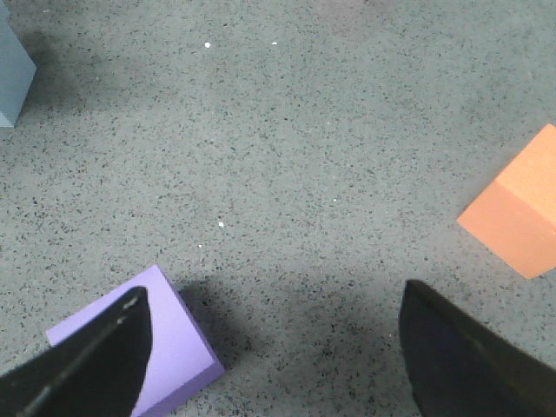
(1) Need the farther of pixel column 393, row 321 and the purple cube seen at column 178, row 356 from the camera.
Solution: pixel column 393, row 321
(2) Need the farther of pixel column 119, row 187 and the orange cube seen at column 521, row 209 from the camera.
Solution: pixel column 119, row 187
(3) Need the farther of pixel column 382, row 135 and pixel column 120, row 365 from the camera.
Solution: pixel column 382, row 135
(4) Need the farther of pixel column 295, row 397 and pixel column 234, row 121 from the camera.
Solution: pixel column 234, row 121
(5) How much is the distance from the orange cube seen at column 521, row 209 to pixel column 382, row 135 in centimetres? Round it.
Solution: 12
